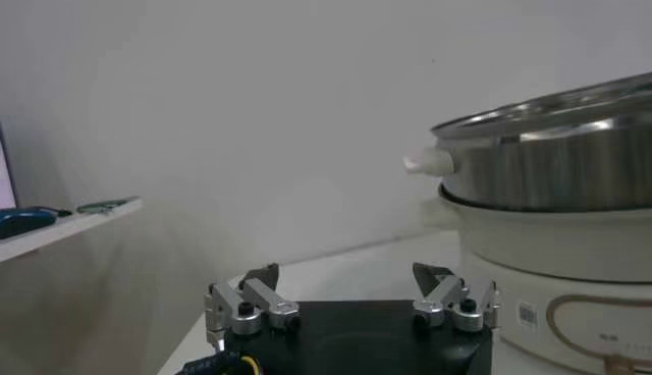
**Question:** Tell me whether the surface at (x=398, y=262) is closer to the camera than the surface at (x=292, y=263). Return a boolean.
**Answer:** true

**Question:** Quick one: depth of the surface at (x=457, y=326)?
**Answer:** 147mm

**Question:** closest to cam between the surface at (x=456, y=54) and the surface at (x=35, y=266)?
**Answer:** the surface at (x=456, y=54)

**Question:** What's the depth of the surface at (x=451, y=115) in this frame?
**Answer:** 632mm

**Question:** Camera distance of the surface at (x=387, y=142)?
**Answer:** 650mm

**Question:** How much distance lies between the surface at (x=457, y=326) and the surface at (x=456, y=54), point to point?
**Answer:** 586mm

